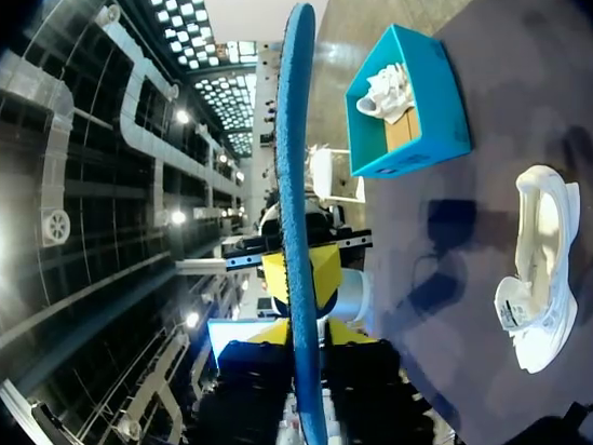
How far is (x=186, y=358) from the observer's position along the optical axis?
5.775 m

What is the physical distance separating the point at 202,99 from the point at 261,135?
2.719 m

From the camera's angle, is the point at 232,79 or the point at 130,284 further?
the point at 232,79

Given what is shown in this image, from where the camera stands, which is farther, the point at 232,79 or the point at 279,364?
the point at 232,79

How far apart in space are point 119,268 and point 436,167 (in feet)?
19.770

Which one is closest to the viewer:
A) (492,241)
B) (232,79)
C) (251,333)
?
(492,241)

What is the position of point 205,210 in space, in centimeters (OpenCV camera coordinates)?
(-318.7, -46.4, 754.5)

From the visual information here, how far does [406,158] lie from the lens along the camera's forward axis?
0.441 meters

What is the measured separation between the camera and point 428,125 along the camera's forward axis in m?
0.319

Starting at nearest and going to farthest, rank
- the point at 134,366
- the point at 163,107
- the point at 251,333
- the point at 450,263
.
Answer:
the point at 450,263 → the point at 251,333 → the point at 134,366 → the point at 163,107

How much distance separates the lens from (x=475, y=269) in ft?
1.111

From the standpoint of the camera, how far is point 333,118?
3768 mm

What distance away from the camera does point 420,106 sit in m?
0.317

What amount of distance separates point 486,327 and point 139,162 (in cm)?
681.9

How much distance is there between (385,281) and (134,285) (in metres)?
6.059

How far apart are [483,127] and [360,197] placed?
60.66 inches

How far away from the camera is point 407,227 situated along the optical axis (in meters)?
0.609

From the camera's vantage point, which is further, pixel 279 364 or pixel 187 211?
pixel 187 211

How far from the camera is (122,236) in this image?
14.322 feet

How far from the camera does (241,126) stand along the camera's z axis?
7.525 meters

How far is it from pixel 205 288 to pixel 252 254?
26.260 feet

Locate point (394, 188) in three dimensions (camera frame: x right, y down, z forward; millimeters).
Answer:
(311, -112, 673)

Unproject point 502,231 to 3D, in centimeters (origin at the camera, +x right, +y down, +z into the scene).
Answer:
(35.6, 0.9, 27.3)
